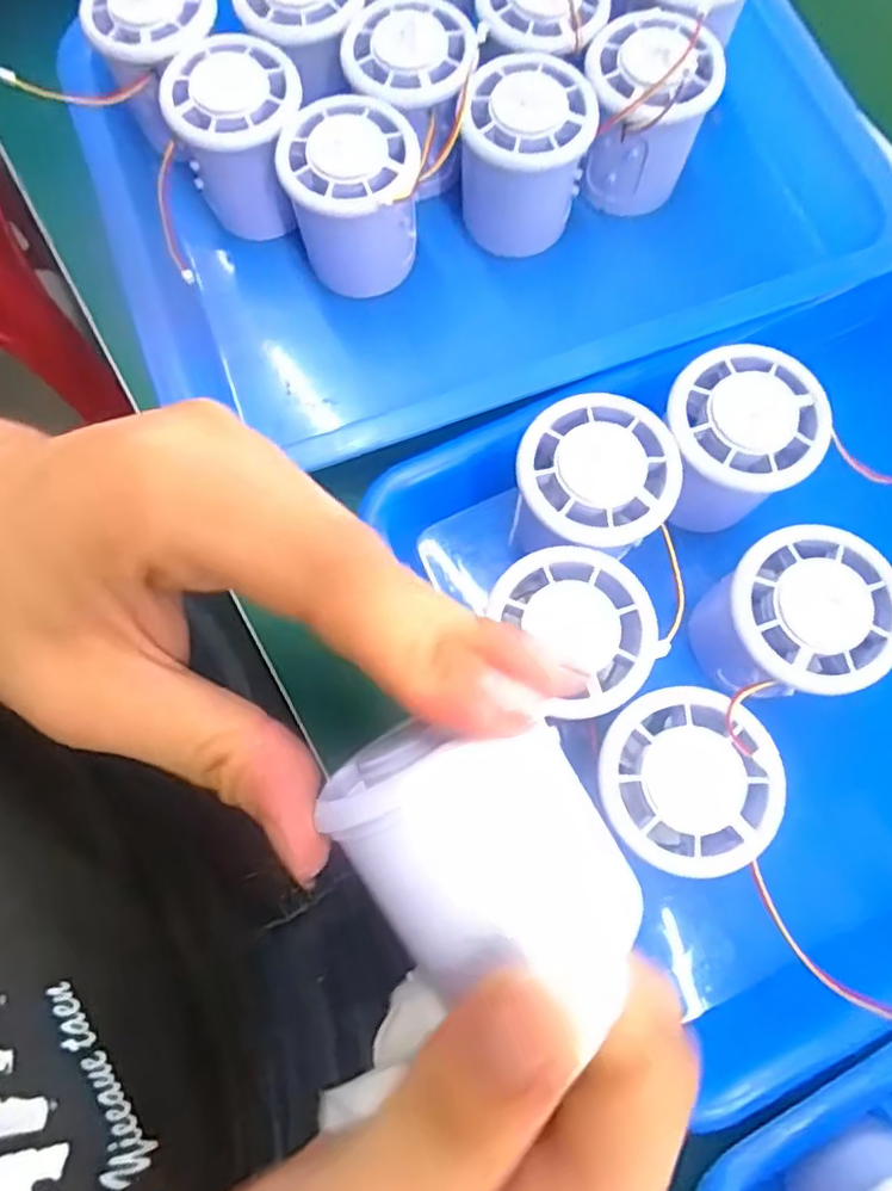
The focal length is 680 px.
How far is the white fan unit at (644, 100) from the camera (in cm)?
29.7
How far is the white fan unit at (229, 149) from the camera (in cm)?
29.8
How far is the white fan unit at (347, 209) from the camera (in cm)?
29.5
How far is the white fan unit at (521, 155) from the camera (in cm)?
29.6
